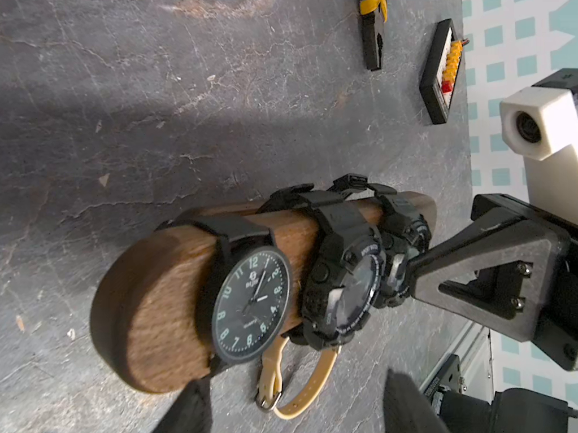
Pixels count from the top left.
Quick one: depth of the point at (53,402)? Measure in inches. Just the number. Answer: 6.8
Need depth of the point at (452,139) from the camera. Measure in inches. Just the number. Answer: 23.6
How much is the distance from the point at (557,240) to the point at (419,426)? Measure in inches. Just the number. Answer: 7.3
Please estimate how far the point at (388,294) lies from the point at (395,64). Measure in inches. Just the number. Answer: 12.2
